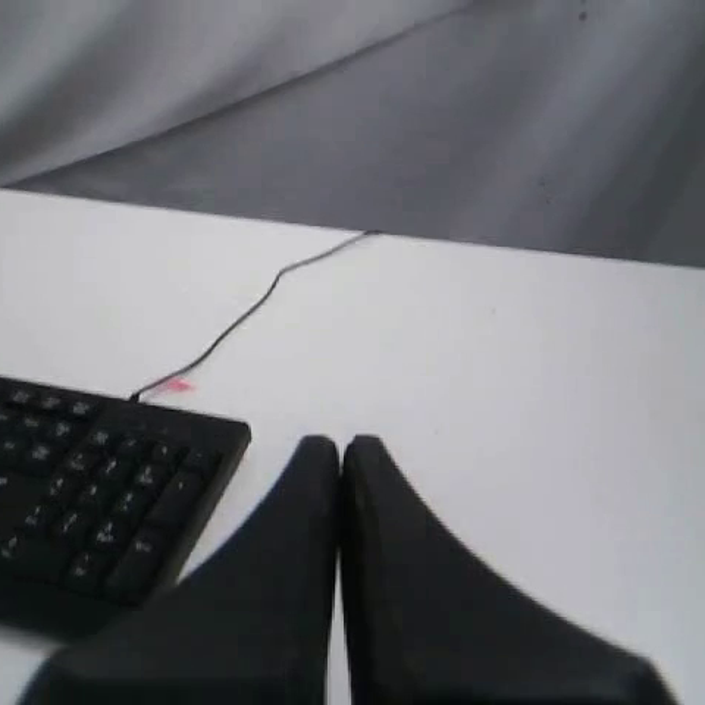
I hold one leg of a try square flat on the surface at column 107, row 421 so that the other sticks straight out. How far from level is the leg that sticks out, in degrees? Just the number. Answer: 89
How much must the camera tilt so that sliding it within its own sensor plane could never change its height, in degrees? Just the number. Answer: 58
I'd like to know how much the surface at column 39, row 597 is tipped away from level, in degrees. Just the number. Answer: 29
